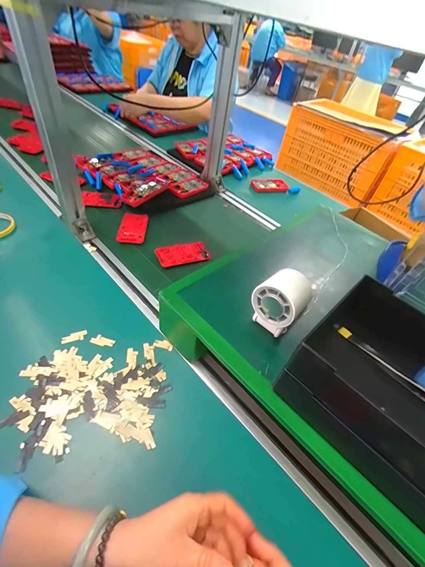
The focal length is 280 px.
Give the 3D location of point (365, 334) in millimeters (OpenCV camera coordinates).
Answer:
(238, 79, 434)

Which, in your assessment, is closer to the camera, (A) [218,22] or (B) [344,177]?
(A) [218,22]

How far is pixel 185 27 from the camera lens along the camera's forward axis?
1035 mm

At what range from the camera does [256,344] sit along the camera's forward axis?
1.310 feet

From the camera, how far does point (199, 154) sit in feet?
3.195

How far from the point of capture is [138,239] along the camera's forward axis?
66.9 cm

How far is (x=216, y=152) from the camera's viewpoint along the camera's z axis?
32.19 inches

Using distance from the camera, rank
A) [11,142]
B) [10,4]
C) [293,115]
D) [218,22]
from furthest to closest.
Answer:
[293,115] → [11,142] → [218,22] → [10,4]

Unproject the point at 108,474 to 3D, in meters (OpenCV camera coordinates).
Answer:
(-0.133, 0.245, 0.359)

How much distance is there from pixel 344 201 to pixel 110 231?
1.469m

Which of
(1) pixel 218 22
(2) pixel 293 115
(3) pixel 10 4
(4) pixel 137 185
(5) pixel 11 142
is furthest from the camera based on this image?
(2) pixel 293 115

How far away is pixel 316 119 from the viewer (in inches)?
61.81

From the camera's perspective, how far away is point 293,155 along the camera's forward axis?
1.727 meters

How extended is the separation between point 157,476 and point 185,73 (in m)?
1.370

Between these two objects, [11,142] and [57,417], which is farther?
[11,142]

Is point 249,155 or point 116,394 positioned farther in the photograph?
point 249,155

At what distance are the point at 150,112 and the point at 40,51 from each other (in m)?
0.795

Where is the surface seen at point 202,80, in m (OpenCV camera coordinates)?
(-0.041, -0.821, 1.135)

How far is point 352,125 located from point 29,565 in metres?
1.859

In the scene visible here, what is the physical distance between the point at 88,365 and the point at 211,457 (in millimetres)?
235

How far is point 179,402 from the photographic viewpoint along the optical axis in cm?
43.1

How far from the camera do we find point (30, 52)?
1.328ft

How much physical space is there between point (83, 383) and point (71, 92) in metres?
1.193
